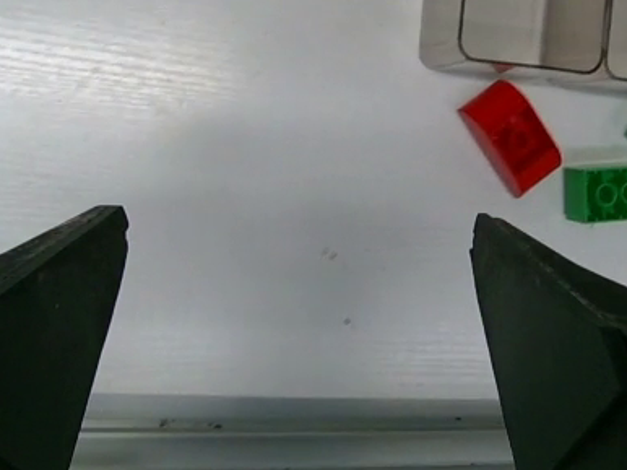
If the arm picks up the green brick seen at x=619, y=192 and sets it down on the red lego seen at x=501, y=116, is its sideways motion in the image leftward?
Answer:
yes
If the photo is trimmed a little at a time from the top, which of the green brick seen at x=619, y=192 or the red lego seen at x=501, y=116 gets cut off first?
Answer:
the red lego
